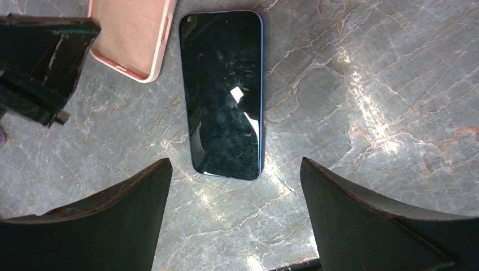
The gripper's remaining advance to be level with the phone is 7.9 centimetres.
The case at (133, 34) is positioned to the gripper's left.
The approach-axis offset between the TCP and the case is 13.0 centimetres.
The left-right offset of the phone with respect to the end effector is 0.8 centimetres to the left.
